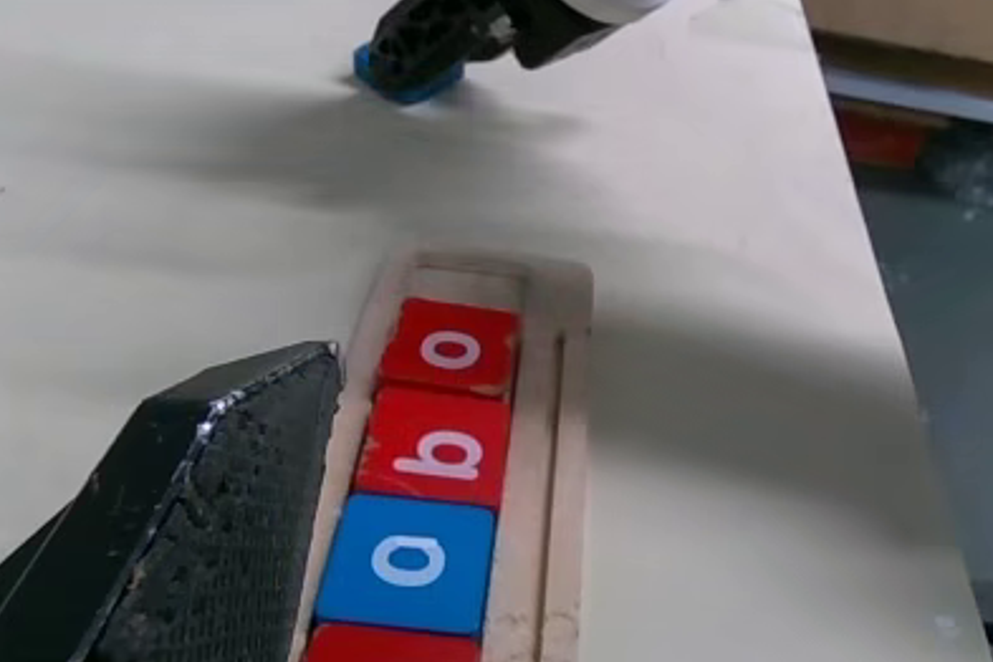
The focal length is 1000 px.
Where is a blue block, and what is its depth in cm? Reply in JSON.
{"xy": [408, 562], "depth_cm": 20.7}
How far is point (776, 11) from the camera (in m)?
0.53
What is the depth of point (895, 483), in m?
0.26
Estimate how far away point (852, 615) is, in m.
0.23
